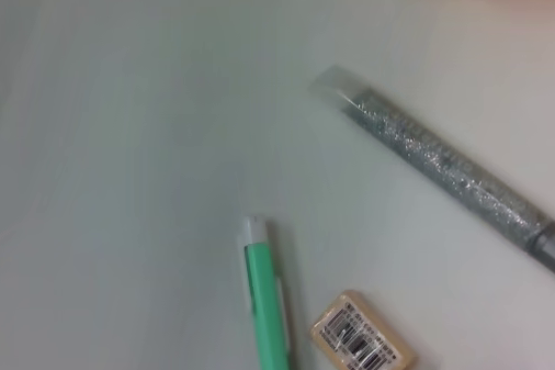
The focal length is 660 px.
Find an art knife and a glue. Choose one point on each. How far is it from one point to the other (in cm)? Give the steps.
Art knife: pixel (268, 315), depth ≈ 24.4 cm
Glue: pixel (449, 167), depth ≈ 22.7 cm
Difference across the image ≈ 8.2 cm
Depth difference = 24.4 − 22.7 = 1.7 cm
Straight-line distance = √(difference across the image² + depth difference²) = √(8.2² + 1.7²) = 8.4 cm
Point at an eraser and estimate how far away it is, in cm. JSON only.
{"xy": [361, 350], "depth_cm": 22.7}
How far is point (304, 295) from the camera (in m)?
0.252
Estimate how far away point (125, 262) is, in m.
0.295
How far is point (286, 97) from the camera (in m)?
0.276
